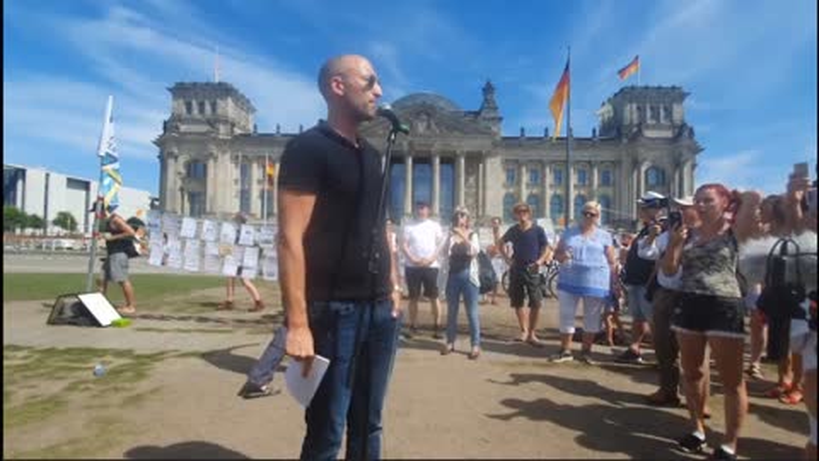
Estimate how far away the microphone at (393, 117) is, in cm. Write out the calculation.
Edge pixels: (380, 105), (405, 134)
Real span across the line of sight ≈ 15.6 cm
Span in the image = √((405 - 380)² + (134 - 105)²) = 38 px
Focal length ≈ 540 px
Distance = focal length × real span / span in the image = 540 × 15.6 / 38 = 221.7 cm
